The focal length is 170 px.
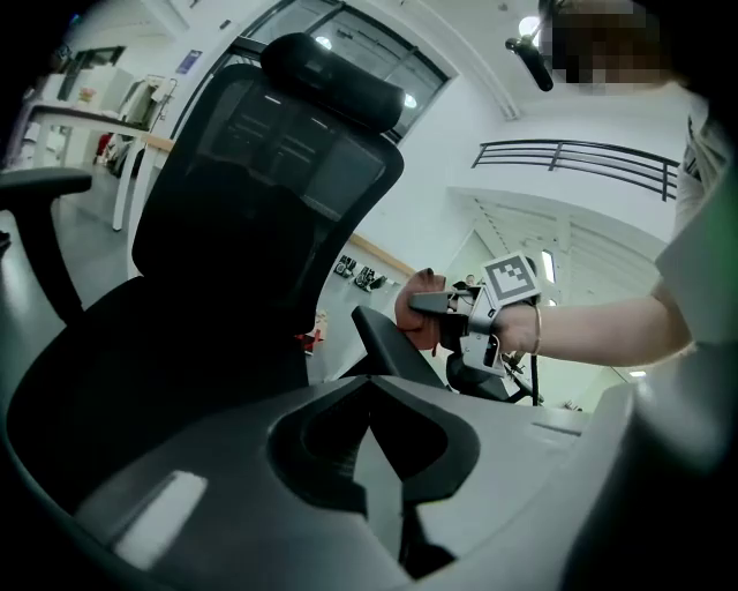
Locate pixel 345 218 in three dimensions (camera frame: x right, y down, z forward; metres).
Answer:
(-0.052, -0.166, 0.377)

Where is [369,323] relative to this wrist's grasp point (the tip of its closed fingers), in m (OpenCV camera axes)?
(-0.006, -0.009, 0.129)

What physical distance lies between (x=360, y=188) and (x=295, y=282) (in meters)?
0.261

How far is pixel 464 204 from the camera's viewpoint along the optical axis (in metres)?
3.116

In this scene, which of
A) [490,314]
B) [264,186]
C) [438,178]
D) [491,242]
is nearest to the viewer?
[490,314]

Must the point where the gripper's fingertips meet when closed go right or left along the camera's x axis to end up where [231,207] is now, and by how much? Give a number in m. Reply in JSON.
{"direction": "left", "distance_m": 0.277}

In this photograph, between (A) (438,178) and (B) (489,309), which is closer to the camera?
(B) (489,309)

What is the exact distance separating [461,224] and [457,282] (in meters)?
1.514

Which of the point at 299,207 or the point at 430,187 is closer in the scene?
the point at 299,207

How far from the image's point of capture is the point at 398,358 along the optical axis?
198 millimetres

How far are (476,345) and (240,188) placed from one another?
1.599ft

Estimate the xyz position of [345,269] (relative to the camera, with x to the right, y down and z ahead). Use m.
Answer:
(-0.362, -0.349, 2.703)

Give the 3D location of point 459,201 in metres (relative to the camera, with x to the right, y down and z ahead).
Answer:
(1.831, -1.819, 3.050)

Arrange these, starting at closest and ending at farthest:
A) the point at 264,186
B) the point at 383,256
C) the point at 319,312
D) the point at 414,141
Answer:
1. the point at 264,186
2. the point at 383,256
3. the point at 319,312
4. the point at 414,141

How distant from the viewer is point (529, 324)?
0.164 meters

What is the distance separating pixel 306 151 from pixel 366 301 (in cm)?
249.6

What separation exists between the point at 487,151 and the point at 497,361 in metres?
4.147

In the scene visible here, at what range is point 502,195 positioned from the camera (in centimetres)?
200.5

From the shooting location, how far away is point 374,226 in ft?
9.416

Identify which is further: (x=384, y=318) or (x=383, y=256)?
(x=383, y=256)

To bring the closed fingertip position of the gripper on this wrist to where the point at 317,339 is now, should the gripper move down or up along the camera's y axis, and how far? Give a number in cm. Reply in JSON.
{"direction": "down", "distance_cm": 22.5}

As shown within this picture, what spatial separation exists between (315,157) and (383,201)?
271.3 centimetres

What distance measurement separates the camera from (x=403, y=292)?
0.318 metres

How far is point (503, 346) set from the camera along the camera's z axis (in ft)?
0.627

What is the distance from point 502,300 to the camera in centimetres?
18.5

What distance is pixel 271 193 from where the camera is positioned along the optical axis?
298mm

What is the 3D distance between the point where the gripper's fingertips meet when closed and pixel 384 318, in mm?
185
